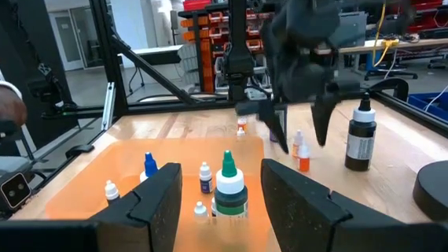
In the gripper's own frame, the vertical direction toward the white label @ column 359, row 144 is down.
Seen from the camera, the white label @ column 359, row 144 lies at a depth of 0.380 metres.
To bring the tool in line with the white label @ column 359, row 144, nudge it right.
